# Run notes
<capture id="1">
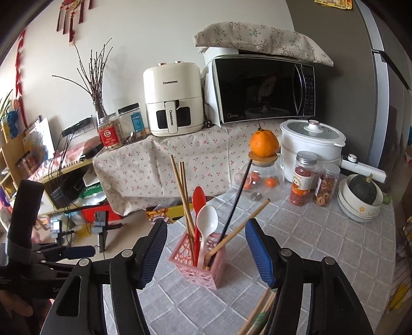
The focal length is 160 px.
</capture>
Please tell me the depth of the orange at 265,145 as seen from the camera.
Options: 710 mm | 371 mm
371 mm

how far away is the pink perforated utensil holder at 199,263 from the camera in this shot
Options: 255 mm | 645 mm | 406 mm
255 mm

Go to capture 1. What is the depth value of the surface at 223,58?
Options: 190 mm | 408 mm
408 mm

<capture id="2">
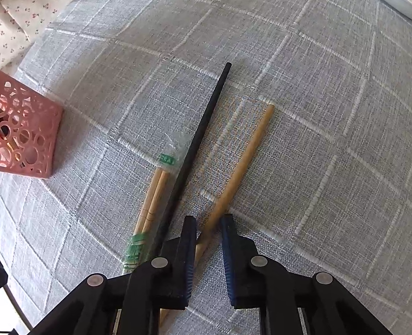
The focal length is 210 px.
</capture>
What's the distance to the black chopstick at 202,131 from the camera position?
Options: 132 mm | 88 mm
132 mm

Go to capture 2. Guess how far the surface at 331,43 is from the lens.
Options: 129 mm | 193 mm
129 mm

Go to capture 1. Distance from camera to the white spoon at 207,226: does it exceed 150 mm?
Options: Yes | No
Yes

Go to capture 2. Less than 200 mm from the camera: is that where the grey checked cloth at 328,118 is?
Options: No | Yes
Yes

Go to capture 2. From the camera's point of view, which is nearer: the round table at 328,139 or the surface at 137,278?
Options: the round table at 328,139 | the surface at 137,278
the surface at 137,278

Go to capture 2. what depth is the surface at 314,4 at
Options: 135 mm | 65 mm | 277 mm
135 mm

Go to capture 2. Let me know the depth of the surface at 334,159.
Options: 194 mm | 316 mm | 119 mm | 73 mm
119 mm

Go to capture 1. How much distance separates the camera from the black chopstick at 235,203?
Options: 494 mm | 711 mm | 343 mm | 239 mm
239 mm

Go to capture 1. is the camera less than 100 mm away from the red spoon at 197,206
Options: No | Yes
No

